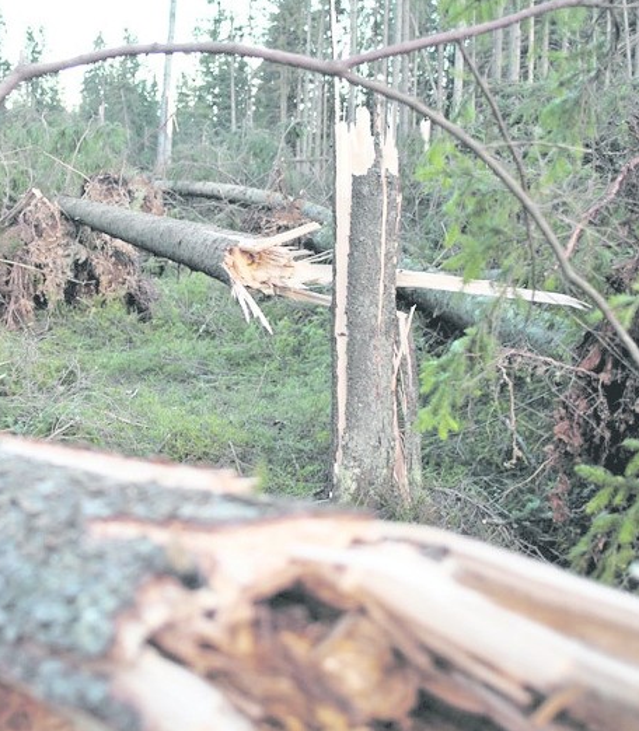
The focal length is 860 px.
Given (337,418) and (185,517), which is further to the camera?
(337,418)

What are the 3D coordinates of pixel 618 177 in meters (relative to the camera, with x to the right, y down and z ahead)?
(1.23, -0.78, 3.64)

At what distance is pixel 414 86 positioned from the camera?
2007 centimetres

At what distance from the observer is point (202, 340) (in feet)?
29.8

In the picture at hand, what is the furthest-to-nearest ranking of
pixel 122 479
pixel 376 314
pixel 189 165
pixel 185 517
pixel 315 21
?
pixel 315 21, pixel 189 165, pixel 376 314, pixel 122 479, pixel 185 517

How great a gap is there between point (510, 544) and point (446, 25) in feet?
8.07

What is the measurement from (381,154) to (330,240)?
92.5 inches

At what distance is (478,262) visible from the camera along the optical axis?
3.34 meters

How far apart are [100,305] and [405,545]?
8845mm

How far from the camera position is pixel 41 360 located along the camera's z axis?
726 cm

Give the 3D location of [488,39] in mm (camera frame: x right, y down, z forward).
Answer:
(3415, -6602, 17903)

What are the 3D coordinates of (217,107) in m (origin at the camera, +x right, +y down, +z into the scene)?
(-4.14, -10.48, 35.26)

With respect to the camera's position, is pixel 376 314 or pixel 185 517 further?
pixel 376 314

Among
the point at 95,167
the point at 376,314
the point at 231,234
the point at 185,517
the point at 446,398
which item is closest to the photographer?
the point at 185,517

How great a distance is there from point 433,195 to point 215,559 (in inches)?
385

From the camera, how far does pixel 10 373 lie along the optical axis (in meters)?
6.85

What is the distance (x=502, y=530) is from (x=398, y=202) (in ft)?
6.27

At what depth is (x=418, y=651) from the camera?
3.45 ft

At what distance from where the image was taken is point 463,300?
5501mm

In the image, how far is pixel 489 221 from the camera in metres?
3.29

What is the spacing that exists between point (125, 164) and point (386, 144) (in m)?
6.71

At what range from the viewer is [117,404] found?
258 inches

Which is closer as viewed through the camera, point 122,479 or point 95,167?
point 122,479
